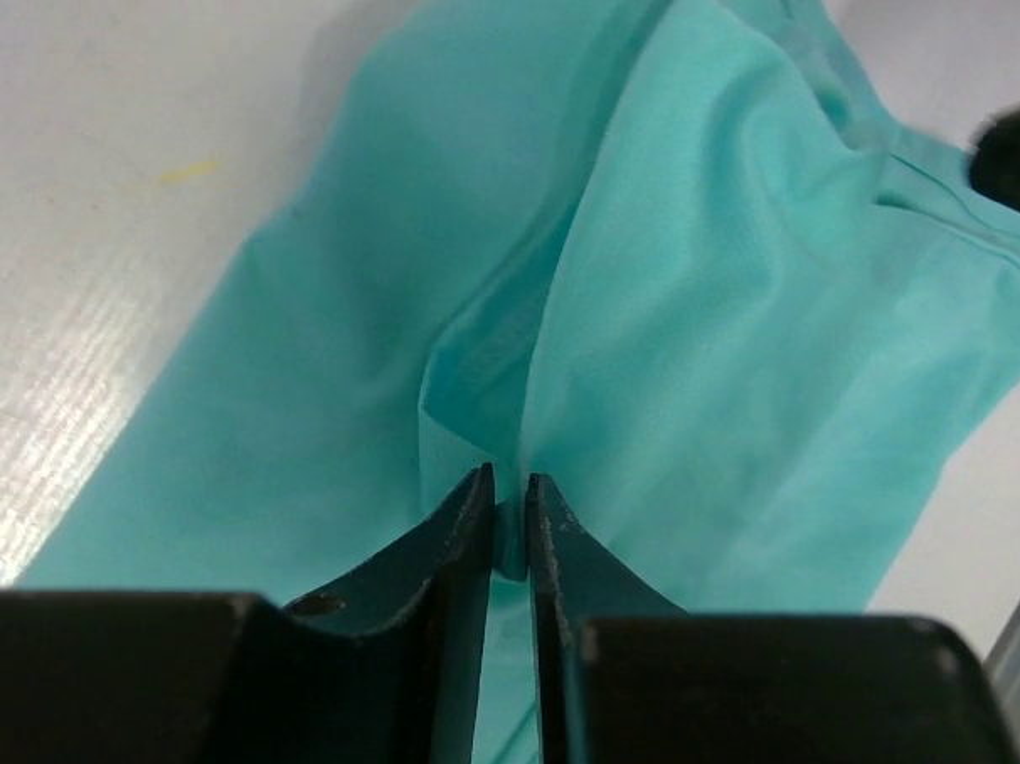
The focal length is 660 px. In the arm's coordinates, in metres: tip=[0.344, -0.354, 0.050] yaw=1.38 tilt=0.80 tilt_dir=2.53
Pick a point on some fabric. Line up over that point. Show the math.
Fabric: pixel (626, 248)
Going straight down, the gripper lands at: (482, 465)
Offset right in the image ≈ 0.036 m
Offset up in the image ≈ 0.055 m
Image right, in the arm's axes = (cos(yaw), sin(yaw)) = (cos(1.38), sin(1.38)) = (0.190, 0.982)
Image up, in the arm's axes = (-sin(yaw), cos(yaw)) = (-0.982, 0.190)
Move = offset right × image right + offset up × image up = 0.036 × (0.190, 0.982) + 0.055 × (-0.982, 0.190) = (-0.047, 0.046) m
Target = tip + move = (0.344, -0.354) + (-0.047, 0.046) = (0.297, -0.308) m
Length of the move = √((-0.047)² + 0.046²) = 0.066 m
Already lined up (within 0.02 m)? 0.066 ≥ 0.02, so no
